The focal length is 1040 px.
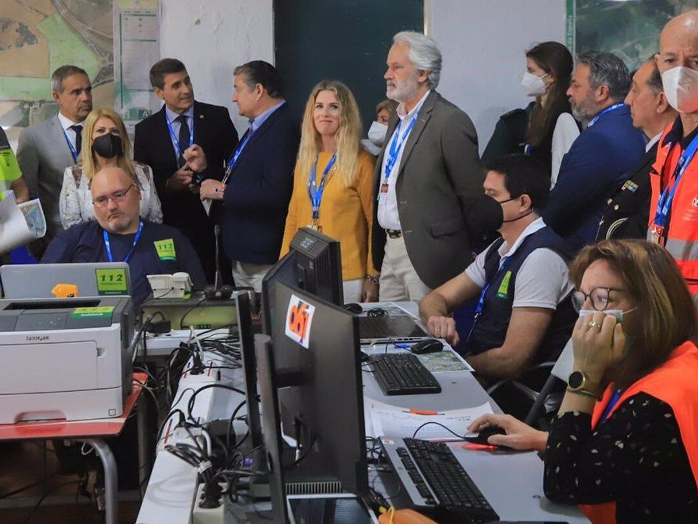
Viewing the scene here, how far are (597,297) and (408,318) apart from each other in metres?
1.76

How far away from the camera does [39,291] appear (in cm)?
345

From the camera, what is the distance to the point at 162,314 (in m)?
3.69

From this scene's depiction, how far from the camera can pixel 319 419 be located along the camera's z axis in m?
1.82

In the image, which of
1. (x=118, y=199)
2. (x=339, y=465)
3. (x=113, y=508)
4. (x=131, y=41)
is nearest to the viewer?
(x=339, y=465)

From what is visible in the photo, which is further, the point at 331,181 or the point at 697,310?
the point at 331,181

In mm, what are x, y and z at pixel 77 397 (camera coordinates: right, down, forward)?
(-713, 354, 2869)

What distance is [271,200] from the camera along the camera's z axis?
4.90 meters

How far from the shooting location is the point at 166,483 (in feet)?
6.92

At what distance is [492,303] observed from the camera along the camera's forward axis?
352 cm

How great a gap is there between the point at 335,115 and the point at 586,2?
7.44 feet

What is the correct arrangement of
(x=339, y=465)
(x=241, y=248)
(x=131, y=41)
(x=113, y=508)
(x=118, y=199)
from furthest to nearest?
(x=131, y=41) > (x=241, y=248) > (x=118, y=199) > (x=113, y=508) > (x=339, y=465)

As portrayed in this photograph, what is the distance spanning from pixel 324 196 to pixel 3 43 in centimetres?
250

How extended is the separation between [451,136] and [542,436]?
2214 mm

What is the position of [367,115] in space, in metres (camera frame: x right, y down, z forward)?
(0.11, -0.90, 6.38)

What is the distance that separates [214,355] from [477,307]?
3.22 ft

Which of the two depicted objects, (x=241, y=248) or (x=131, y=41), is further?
(x=131, y=41)

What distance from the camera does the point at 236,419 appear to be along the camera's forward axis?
2.56m

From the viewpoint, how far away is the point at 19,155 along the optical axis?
5.43m

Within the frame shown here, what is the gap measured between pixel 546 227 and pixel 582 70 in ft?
4.35

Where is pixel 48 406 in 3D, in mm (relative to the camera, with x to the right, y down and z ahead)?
(-786, 378, 2862)

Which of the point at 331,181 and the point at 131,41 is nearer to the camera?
the point at 331,181

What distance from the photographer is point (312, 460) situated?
1.89 metres
